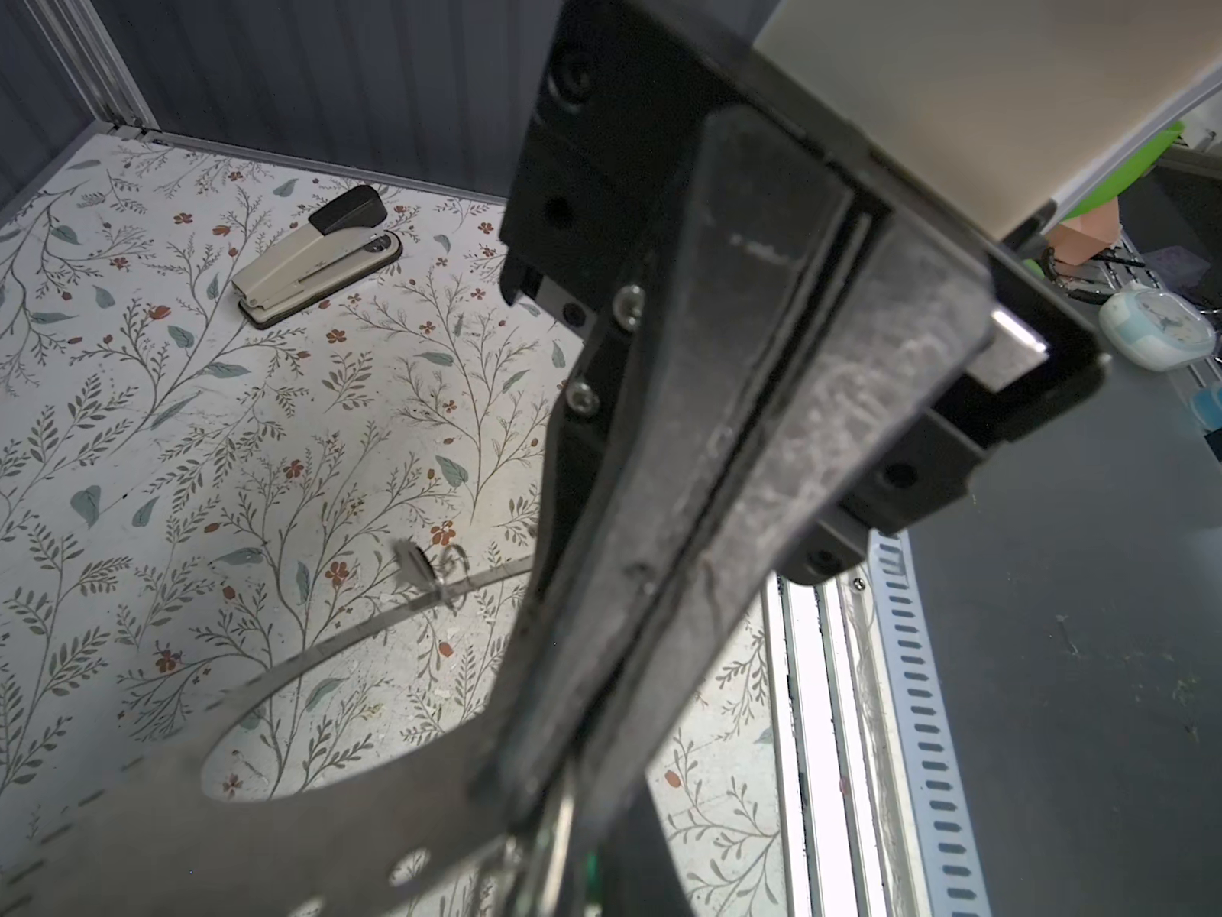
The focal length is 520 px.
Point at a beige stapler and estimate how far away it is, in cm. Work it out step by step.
Location: (339, 246)
Endpoints: (240, 294), (385, 218)
Apparent size = √((385 − 240)² + (294 − 218)²) = 164 px
Actual size ≈ 14.0 cm
Depth = focal length × actual size / apparent size = 520 × 14.0 / 164 = 44.4 cm
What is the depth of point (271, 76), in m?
0.564
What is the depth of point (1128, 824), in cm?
35.3
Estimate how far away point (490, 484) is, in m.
0.414
